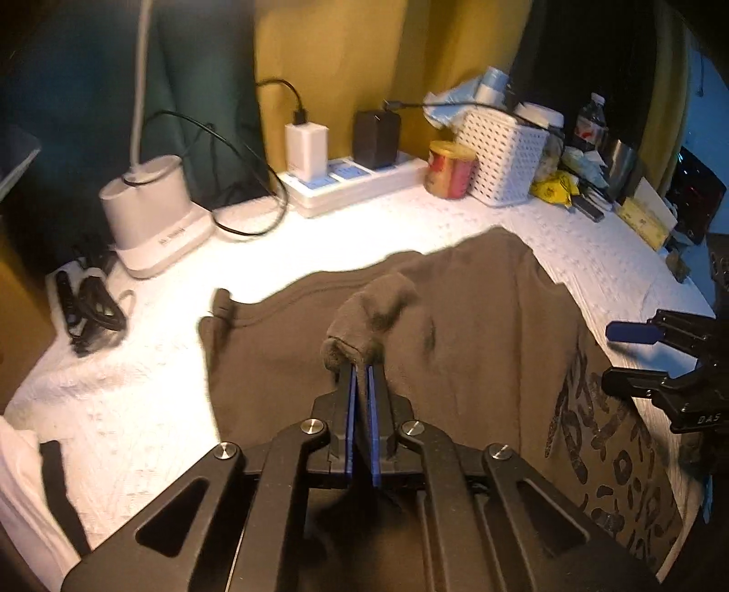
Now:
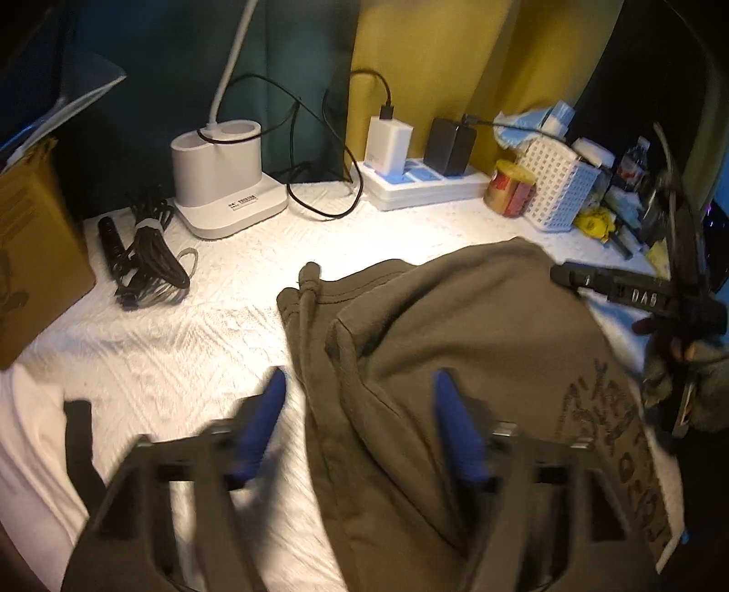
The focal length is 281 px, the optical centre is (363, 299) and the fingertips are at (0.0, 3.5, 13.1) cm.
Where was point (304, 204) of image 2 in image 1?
[226, 228]
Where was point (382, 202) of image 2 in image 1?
[306, 209]
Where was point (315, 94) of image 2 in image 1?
[227, 114]
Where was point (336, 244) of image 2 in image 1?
[262, 261]
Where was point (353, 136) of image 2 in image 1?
[271, 148]
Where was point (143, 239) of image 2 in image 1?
[84, 291]
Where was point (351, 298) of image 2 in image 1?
[265, 318]
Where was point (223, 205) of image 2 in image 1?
[154, 243]
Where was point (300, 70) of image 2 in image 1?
[208, 95]
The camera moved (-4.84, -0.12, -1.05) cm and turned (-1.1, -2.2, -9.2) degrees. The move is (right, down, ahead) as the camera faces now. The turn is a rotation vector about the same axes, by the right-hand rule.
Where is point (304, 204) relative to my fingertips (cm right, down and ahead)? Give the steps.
Match in image 1: (226, 228)
Lens distortion: too large to triangulate
Depth by eye: about 23.4 cm
Right of the camera: about -5.2 cm
Down from the camera: about -8.4 cm
Offset = (right, down, depth) - fingertips = (-5.2, -8.4, 23.4) - (0.0, 3.5, 13.1) = (-5.2, -11.9, 10.3) cm
Between the fingers? no
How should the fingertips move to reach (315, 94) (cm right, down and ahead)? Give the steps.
Match in image 1: (227, 114)
Lens distortion: too large to triangulate
Depth by eye: about 22.2 cm
Right of the camera: about -4.8 cm
Down from the camera: about -20.6 cm
Offset = (right, down, depth) - fingertips = (-4.8, -20.6, 22.2) - (0.0, 3.5, 13.1) = (-4.8, -24.1, 9.1) cm
Between the fingers? no
